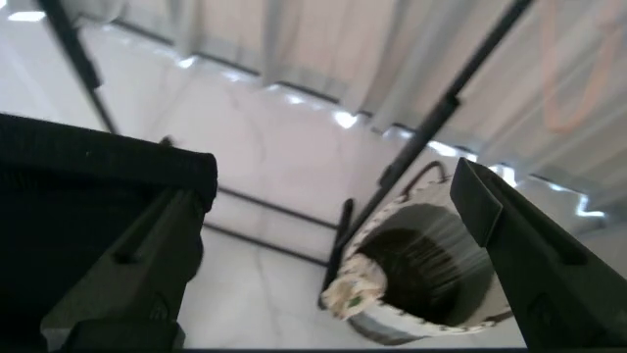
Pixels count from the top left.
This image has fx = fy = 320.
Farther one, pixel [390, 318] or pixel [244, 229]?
Pixel [244, 229]

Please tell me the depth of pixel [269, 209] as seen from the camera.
44.9 inches

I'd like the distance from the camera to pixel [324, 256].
42.9 inches

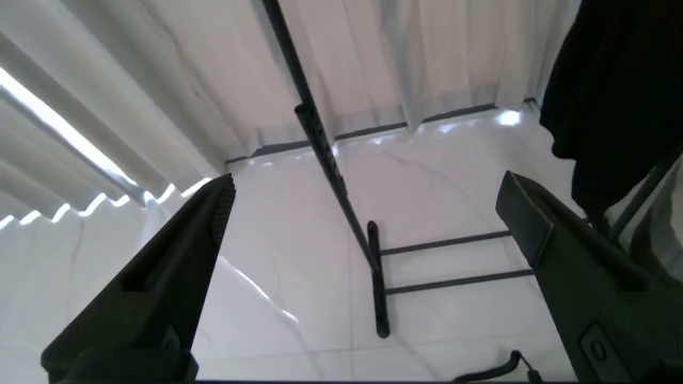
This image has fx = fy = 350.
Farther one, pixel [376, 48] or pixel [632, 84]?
Pixel [376, 48]

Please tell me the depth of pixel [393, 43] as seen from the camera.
49.2 inches

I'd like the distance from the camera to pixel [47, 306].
57.3 inches

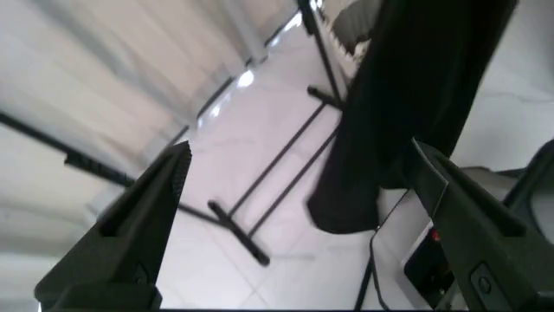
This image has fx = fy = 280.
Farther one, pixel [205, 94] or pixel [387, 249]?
Pixel [205, 94]

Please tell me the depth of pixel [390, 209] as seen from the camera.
30.7 inches

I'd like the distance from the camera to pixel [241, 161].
53.8 inches

